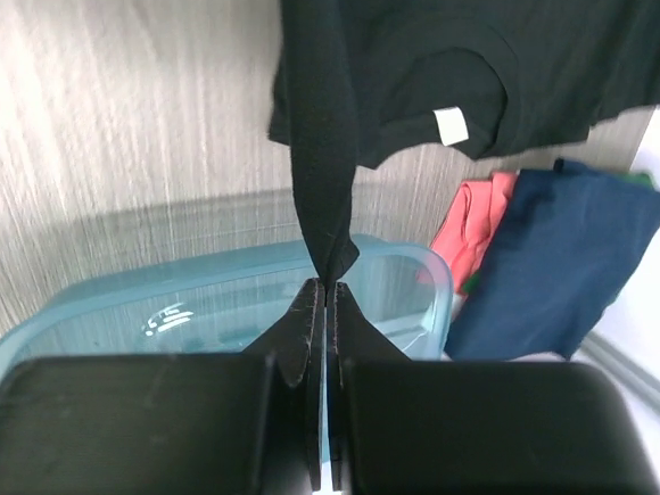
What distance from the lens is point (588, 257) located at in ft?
1.453

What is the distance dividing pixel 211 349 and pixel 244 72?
25.4 centimetres

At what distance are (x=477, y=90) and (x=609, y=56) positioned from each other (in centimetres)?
15.0

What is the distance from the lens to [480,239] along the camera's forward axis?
46.3 cm

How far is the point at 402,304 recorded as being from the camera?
493mm

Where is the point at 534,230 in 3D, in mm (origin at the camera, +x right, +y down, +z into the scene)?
(188, -16, 405)

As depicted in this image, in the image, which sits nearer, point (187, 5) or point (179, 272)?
point (187, 5)

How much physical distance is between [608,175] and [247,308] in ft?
1.185

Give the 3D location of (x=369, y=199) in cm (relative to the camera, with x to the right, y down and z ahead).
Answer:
(3.6, -4.4, 40.9)

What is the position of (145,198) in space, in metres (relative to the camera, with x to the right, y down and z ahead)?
(-0.136, -0.036, 0.326)

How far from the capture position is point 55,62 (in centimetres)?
26.3

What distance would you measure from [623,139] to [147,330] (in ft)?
1.826

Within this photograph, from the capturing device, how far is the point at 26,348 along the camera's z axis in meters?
0.273

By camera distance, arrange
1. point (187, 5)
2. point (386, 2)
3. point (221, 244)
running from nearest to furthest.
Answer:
point (187, 5) < point (386, 2) < point (221, 244)

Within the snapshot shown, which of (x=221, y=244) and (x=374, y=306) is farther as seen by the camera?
(x=374, y=306)

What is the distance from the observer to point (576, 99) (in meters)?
0.432

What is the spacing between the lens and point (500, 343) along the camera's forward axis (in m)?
0.478

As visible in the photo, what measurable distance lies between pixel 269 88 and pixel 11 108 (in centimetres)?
16.1

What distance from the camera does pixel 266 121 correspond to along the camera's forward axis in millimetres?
333

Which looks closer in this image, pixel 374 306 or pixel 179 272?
pixel 179 272

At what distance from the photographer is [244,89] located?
0.315m

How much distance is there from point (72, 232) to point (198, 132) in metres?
0.115

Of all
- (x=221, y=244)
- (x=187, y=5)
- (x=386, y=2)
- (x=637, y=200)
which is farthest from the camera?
(x=637, y=200)
